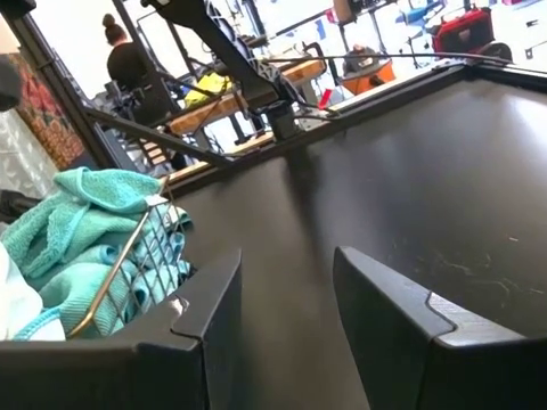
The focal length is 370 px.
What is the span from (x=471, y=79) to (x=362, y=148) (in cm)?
27.3

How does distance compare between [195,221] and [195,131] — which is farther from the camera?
[195,131]

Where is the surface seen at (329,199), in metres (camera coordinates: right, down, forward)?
(0.075, -0.007, 0.500)

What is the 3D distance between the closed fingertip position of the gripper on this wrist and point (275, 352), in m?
0.219

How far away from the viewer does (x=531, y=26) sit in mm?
3543

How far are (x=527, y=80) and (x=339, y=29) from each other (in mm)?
3575

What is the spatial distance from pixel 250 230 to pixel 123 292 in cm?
24.5

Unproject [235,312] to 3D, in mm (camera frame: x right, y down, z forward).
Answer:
(-9, 25, 86)

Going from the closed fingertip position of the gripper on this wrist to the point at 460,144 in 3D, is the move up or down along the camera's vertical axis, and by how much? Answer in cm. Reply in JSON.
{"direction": "up", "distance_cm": 9.8}

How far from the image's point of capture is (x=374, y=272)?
0.087 meters

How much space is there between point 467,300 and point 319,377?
0.122 meters

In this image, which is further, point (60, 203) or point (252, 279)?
point (252, 279)

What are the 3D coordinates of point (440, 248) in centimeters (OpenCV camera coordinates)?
(14.9, 3.9, 33.3)

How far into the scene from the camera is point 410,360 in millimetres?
67

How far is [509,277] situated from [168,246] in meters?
0.316

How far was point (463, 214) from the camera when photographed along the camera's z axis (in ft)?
1.190

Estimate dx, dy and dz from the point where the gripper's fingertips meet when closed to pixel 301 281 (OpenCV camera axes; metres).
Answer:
(0.020, 0.058, 0.261)

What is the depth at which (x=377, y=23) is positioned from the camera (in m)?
3.831

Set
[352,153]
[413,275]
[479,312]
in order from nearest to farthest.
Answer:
1. [479,312]
2. [413,275]
3. [352,153]

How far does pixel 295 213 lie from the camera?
0.506m

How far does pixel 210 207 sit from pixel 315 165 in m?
0.198

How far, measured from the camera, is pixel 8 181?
313.5 cm

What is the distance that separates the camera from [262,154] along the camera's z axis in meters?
0.756

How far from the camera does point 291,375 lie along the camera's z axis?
277 mm

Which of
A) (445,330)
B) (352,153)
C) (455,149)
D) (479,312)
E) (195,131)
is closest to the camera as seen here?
(445,330)

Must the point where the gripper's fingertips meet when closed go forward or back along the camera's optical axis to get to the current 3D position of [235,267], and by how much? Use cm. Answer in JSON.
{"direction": "back", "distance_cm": 2.1}

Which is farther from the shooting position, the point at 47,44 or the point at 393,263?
the point at 47,44
